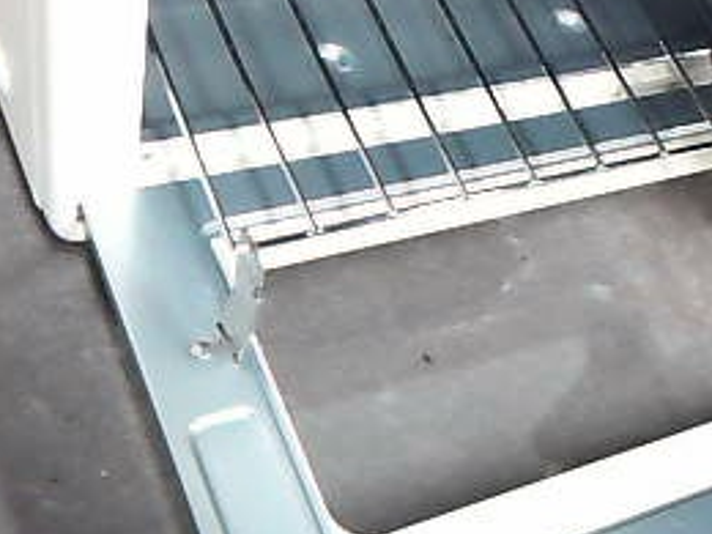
Query: I'd like to know which is nearer the camera: point (294, 488) or point (612, 261).
Result: Point (294, 488)
Query: I'd like to know which is nearer the camera: point (379, 4) or point (94, 431).
Result: Point (94, 431)
Query: What distance separates point (570, 176) from the camera? Give it in inches.
Result: Approximately 17.1 inches
Query: Can you tell how far point (349, 302) is from the camera? Give it in inches.
Result: Approximately 16.4 inches
Query: Estimate the distance from the camera to point (677, 160). Give it in inches.
Result: Approximately 17.5 inches
